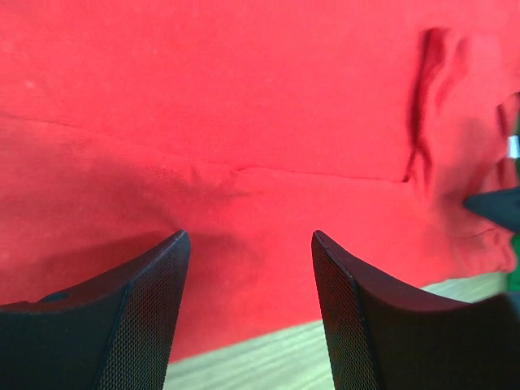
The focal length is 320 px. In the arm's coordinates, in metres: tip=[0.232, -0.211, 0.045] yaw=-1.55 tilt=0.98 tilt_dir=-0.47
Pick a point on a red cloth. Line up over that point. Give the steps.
Red cloth: at (248, 125)
Spot straight below the gripper: (216, 230)
Gap right in the image: about 0.021 m
Gap up in the image: about 0.059 m
Image right, in the arm's axes = (cos(yaw), sin(yaw)) = (cos(-1.55), sin(-1.55)) = (0.021, -1.000)
Image up, in the arm's axes = (-sin(yaw), cos(yaw)) = (1.000, 0.021)
Move = gap right * image right + gap up * image up = 0.021 * (0.021, -1.000) + 0.059 * (1.000, 0.021) = (0.059, -0.020) m
Goal = tip + move = (0.232, -0.211) + (0.059, -0.020) = (0.291, -0.231) m
Distance to move = sqrt(0.059^2 + (-0.020)^2) = 0.062 m
Lined up before moving (within 0.02 m)? 0.062 >= 0.02, so no
